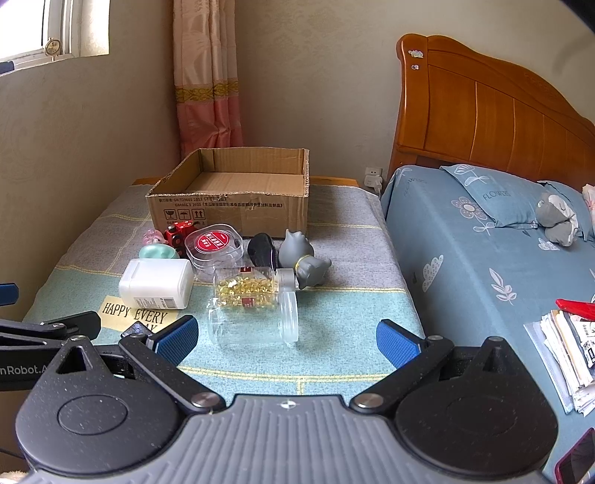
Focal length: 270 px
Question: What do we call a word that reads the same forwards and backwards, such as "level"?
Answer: A palindrome

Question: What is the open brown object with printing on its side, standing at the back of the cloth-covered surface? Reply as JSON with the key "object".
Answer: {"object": "cardboard box"}

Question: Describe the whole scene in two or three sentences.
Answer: A robot gripper with blue pads reaches toward a cloth-covered surface in a bedroom, where an open carton, clear plastic containers, a white bottle and some small items are gathered. To the right is a bed with a carved wooden headboard, blue floral bedding and a stack of papers. A pink curtain hangs in the corner near a window on the left.

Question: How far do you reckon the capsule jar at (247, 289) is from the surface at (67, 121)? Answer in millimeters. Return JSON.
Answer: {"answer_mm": 531}

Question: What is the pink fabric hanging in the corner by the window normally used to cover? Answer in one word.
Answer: Window

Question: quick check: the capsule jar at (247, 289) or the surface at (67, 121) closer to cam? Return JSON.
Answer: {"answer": "capsule jar at (247, 289)"}

